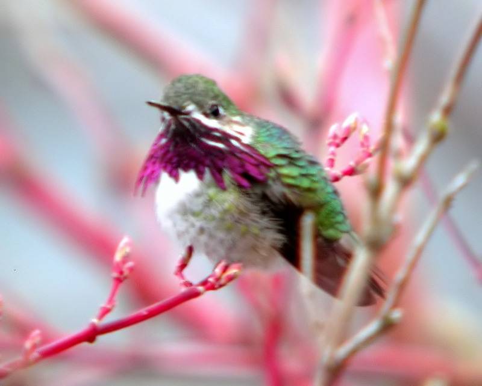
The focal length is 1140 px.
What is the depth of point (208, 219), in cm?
27.0
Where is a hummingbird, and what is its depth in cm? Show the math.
Position in the image: (243, 188)
Edges: (149, 103), (382, 296)
Apparent size = √((382 − 149)² + (296 − 103)²) = 303 px
Physical size ≈ 7.1 cm
Depth = focal length × physical size ÷ apparent size = 1140 × 7.1 ÷ 303 = 26.7 cm
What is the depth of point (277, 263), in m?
0.28
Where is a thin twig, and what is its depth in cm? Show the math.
Position in the image: (405, 272)
Edges: (336, 365), (473, 162)
Apparent size = √((473 − 336)² + (365 − 162)²) = 245 px
Physical size ≈ 5.0 cm
Depth = focal length × physical size ÷ apparent size = 1140 × 5.0 ÷ 245 = 23.3 cm
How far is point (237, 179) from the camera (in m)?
0.26
